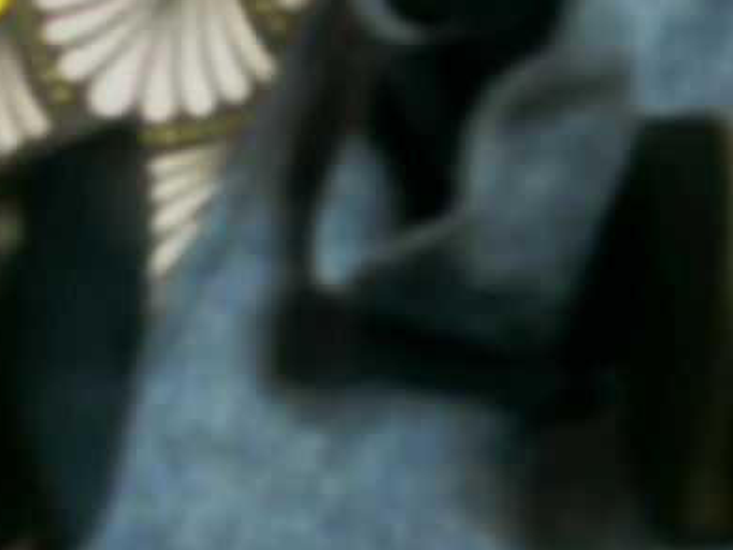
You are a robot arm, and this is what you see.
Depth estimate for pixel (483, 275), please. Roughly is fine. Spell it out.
Ten centimetres.

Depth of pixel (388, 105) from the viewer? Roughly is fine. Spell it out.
Eleven centimetres.

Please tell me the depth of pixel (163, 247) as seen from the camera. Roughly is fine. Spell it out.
Twelve centimetres.

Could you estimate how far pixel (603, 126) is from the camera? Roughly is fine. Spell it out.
Nine centimetres.

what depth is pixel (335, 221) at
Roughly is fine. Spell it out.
Eleven centimetres.

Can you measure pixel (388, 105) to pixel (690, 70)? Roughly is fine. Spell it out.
Three centimetres.

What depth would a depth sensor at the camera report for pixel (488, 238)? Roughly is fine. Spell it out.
Ten centimetres.

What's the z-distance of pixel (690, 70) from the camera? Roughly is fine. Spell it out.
Eleven centimetres.

